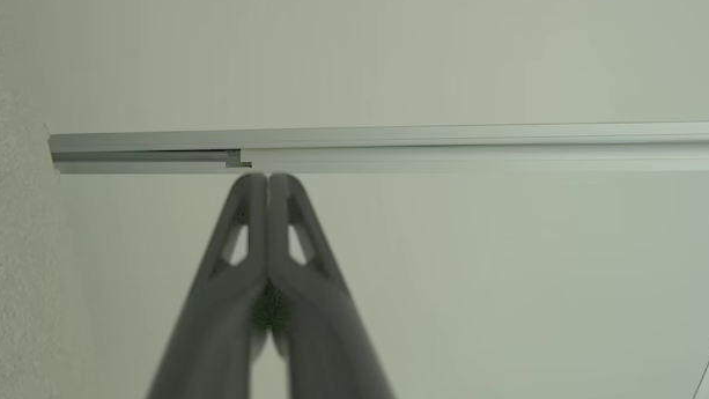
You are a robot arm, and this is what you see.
(1) Give me the depth of the spot at pixel 680,318.
Solution: That's 87.3 centimeters.
(2) Is the spot at pixel 146,272 in excess of 150 centimeters from the lens?
Solution: no
(3) Looking at this photo, is the spot at pixel 120,111 farther from the camera than the spot at pixel 7,229?
Solution: yes
(4) how far is it the spot at pixel 7,229 to the spot at pixel 120,111
Solution: Somewhere around 38.8 centimeters.
(5) Guess how far the spot at pixel 60,396 is from the lens.
Solution: I'd say 38.8 centimeters.
(6) Which of these is closer to the viewer: the spot at pixel 19,230 or the spot at pixel 447,197?
Solution: The spot at pixel 19,230.
